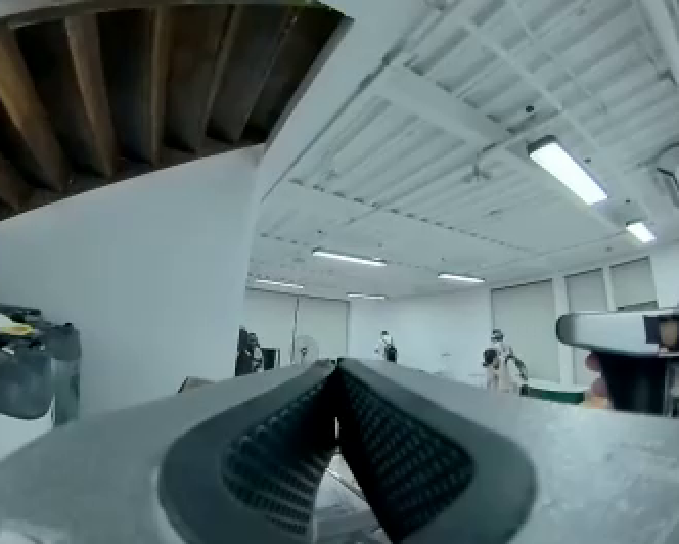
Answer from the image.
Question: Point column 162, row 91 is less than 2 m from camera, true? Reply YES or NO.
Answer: YES

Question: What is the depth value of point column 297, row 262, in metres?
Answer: 5.392 m from the camera.

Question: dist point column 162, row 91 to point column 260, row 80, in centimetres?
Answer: Estimated: 48.4 cm.

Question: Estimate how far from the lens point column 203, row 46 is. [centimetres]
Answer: 95.8 cm from the camera.

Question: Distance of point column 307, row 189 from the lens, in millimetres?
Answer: Depth: 2918 mm.

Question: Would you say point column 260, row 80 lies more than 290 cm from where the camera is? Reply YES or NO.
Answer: NO

